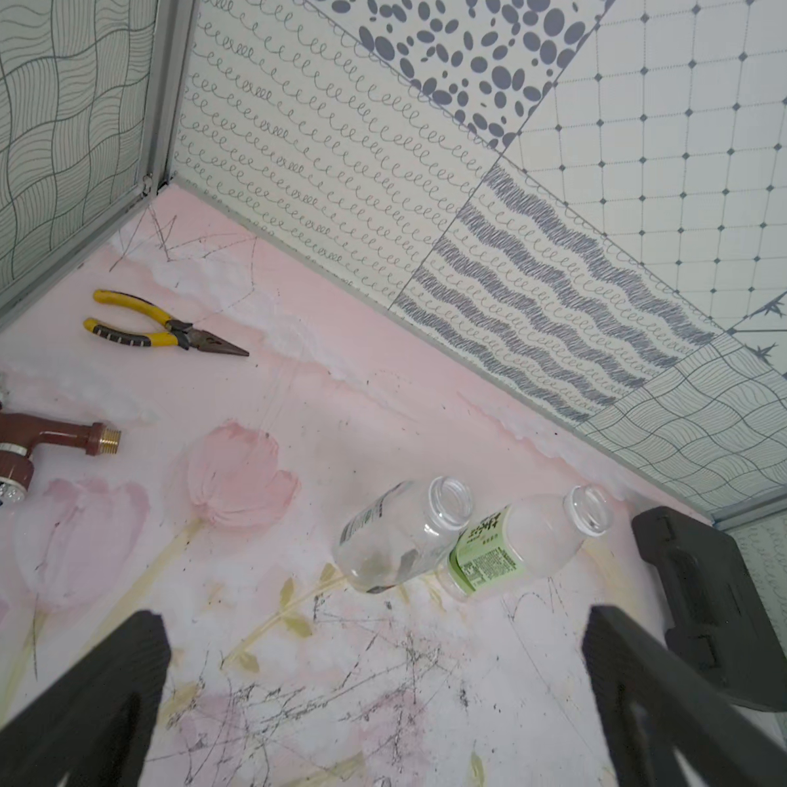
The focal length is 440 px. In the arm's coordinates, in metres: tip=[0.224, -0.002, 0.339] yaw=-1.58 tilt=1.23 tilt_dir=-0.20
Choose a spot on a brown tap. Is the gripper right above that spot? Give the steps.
Brown tap: pixel (26, 443)
Spot straight below the gripper: (160, 744)
Gap right in the picture ≈ -0.156 m
Gap up in the picture ≈ 0.172 m
Picture right, in the arm's axes = (cos(yaw), sin(yaw)) = (cos(-1.58), sin(-1.58)) = (-0.009, -1.000)
Picture up, in the arm's axes = (-sin(yaw), cos(yaw)) = (1.000, -0.009)
Move = gap right × picture right + gap up × picture up = -0.156 × (-0.009, -1.000) + 0.172 × (1.000, -0.009) = (0.173, 0.154) m
New position = tip + move = (0.224, -0.002) + (0.173, 0.154) = (0.397, 0.152) m
Distance to move = √(0.173² + 0.154²) = 0.232 m
Lined up (within 0.02 m)? 0.232 ≥ 0.02, so no
